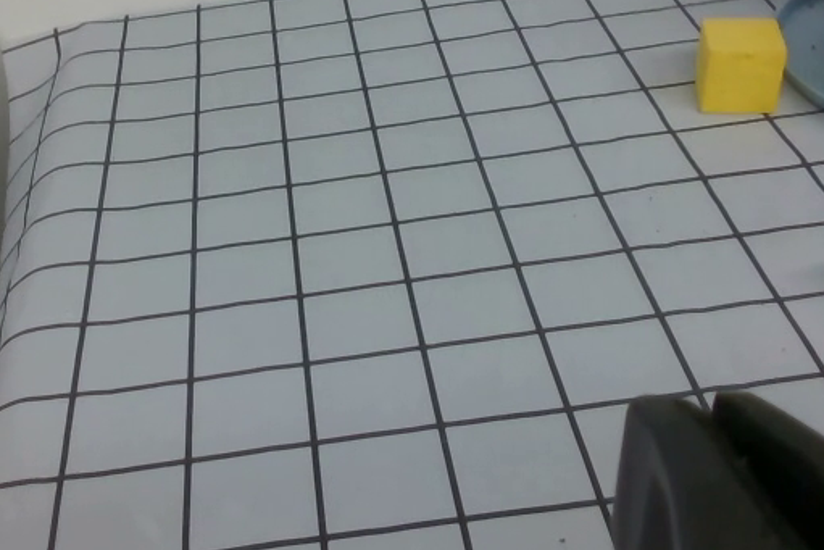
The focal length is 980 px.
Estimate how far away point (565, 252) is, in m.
0.458
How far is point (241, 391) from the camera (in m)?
0.411
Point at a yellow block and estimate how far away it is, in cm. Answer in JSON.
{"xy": [740, 66], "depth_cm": 51.1}
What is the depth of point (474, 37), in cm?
62.1
